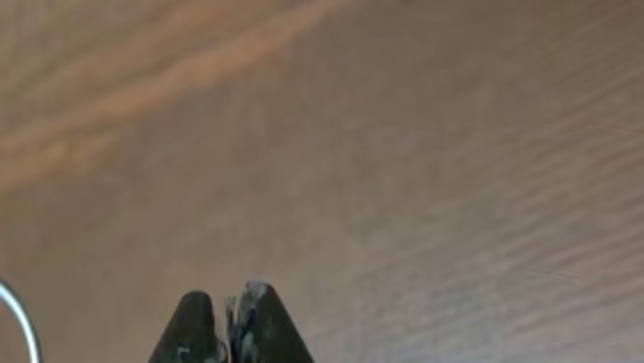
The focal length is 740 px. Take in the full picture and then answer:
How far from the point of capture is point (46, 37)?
38.4cm

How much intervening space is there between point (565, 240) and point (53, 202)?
0.244m

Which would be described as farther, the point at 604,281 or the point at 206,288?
the point at 206,288

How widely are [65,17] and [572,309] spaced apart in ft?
0.910

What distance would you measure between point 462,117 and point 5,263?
0.251m

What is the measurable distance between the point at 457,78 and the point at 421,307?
9.1cm

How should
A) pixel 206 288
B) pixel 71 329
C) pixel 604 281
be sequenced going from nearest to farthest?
pixel 604 281 → pixel 206 288 → pixel 71 329

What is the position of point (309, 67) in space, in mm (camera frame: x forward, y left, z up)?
(328, 6, 51)

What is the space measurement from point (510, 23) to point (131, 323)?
0.716ft

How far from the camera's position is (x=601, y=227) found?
11.26 inches

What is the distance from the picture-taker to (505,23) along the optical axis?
29.8 centimetres

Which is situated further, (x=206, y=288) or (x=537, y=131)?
(x=206, y=288)

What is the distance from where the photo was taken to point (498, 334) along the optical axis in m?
0.298

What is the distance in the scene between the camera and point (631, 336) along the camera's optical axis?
0.927ft

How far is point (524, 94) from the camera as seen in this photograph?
29.6cm

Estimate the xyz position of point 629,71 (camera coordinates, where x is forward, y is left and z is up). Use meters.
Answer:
(0.283, -0.109, 0.040)

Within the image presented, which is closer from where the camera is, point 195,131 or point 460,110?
point 460,110

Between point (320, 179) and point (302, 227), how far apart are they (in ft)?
0.073

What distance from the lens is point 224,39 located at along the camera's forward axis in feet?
1.126

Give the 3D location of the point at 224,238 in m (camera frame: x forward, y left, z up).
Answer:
(0.341, 0.045, -0.026)

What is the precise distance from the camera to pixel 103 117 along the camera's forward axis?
0.368m

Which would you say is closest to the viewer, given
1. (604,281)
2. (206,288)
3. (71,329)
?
(604,281)

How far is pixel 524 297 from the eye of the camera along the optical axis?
29.5 cm
